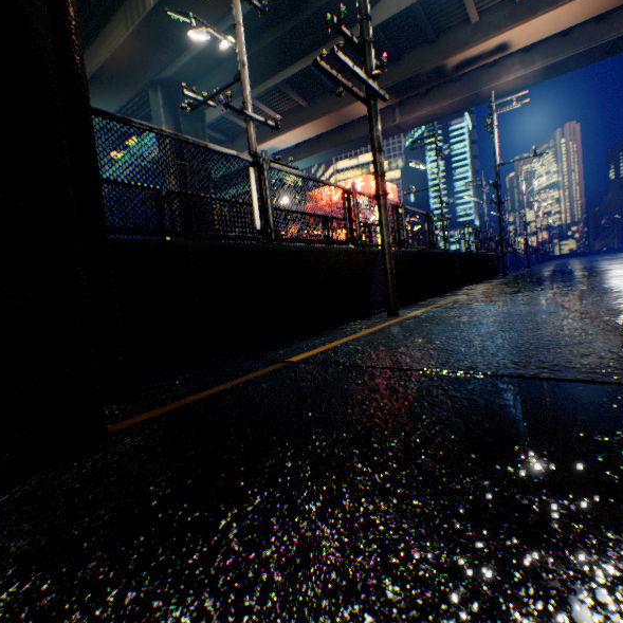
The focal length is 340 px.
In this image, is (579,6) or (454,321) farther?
(579,6)

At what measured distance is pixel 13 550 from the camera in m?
1.14

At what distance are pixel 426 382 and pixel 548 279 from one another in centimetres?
1216

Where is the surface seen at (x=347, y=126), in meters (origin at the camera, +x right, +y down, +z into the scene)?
(3.11, -16.04, 28.80)

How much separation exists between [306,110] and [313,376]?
2684 cm

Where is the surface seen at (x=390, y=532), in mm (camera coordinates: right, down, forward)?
(237, 660, 1034)

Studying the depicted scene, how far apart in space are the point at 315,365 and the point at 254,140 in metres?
6.97

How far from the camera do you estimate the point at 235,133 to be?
28.5 m

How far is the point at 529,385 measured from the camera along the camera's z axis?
2.09 meters

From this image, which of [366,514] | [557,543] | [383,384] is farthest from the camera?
[383,384]

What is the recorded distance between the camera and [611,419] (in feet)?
5.14

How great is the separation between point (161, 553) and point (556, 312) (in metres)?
5.34

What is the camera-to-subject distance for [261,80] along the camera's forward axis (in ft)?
66.0

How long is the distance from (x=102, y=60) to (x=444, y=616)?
82.4 ft

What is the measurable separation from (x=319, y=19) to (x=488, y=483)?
19648 mm

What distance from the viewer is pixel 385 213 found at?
240 inches

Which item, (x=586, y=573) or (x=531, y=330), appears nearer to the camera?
(x=586, y=573)

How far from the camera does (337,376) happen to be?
9.04 ft

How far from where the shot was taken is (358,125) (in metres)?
28.3

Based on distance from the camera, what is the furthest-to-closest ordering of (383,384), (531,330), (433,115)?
(433,115)
(531,330)
(383,384)

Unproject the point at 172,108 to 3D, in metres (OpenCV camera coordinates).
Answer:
(-8.70, -12.77, 20.85)

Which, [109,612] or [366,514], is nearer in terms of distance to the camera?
[109,612]

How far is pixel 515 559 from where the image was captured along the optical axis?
0.90 meters
